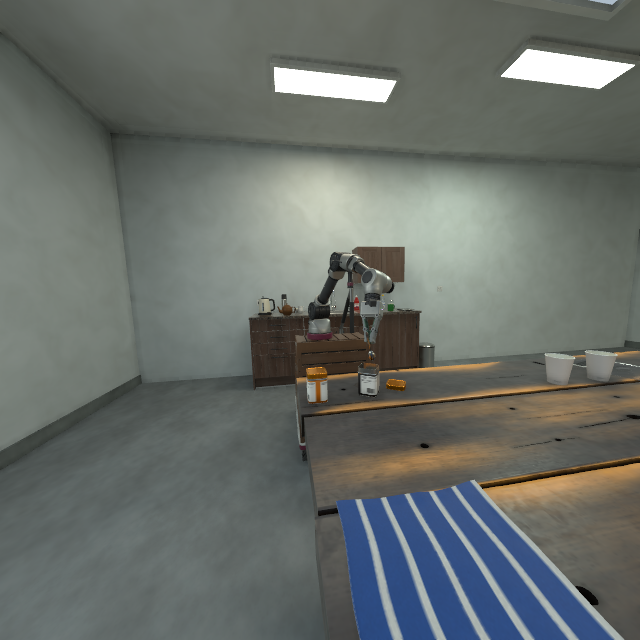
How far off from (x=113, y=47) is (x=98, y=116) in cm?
105.6

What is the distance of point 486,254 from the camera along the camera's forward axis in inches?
146.95

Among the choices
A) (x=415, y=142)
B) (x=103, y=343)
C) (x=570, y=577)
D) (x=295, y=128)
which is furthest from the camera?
(x=415, y=142)

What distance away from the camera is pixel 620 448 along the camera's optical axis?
1.878ft

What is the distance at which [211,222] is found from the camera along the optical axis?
10.102 feet

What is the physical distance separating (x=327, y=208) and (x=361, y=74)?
1383 millimetres

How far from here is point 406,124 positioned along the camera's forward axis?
9.187 ft

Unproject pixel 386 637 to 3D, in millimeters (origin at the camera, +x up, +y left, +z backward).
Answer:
(-375, -78, -269)

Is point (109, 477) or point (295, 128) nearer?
point (109, 477)

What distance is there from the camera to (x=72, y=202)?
2.257 metres

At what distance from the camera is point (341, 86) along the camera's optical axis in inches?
86.57

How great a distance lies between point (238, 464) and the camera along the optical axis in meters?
1.591

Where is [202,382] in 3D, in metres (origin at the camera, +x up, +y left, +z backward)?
(-0.859, 1.615, -3.137)

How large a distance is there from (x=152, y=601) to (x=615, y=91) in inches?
211.15

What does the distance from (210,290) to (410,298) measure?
2991 mm

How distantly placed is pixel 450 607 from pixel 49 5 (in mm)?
3508

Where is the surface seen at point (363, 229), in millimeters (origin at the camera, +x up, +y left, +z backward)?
(1345, -646, -3392)

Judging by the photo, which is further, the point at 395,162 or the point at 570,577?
the point at 395,162

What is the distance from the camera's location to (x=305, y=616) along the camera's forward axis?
2.728 ft

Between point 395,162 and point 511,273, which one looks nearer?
point 395,162

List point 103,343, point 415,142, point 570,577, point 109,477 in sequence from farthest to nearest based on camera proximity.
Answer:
point 415,142 > point 103,343 > point 109,477 > point 570,577

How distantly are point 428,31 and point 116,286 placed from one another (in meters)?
3.961

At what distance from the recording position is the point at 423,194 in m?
3.468
